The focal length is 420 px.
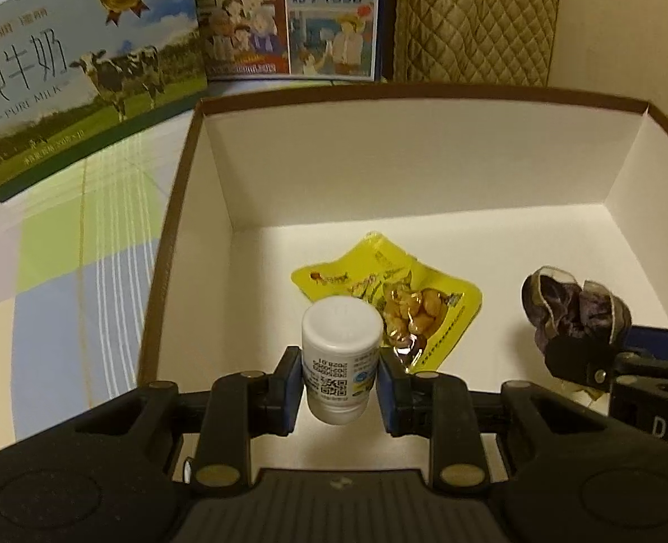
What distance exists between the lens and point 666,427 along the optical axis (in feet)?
0.260

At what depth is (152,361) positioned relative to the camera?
0.133 m

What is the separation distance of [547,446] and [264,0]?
18.44 inches

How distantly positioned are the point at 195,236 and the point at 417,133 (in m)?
0.156

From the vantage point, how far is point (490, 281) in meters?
0.287

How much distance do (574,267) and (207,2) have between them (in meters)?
0.455

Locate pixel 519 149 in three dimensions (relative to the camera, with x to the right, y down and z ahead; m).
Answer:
(0.136, -0.089, 0.278)

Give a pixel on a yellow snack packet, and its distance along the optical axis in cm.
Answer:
[398, 304], 25.6 cm

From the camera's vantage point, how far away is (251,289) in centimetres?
28.2

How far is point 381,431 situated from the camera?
0.738 feet

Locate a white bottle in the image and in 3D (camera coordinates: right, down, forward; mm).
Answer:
[340,355], at (2, 25, 125)

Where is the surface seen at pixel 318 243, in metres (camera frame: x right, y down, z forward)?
(-0.011, -0.021, 0.307)

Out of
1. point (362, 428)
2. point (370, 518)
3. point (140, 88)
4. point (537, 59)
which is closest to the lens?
point (370, 518)

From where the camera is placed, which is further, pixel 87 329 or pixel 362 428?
pixel 87 329

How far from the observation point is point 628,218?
30.0cm

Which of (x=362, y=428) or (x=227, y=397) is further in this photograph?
(x=362, y=428)

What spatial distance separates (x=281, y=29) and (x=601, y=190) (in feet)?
1.223

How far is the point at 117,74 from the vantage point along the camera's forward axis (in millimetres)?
343

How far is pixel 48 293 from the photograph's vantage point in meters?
0.280

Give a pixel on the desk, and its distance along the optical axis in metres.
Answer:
(44,290), 0.282 metres
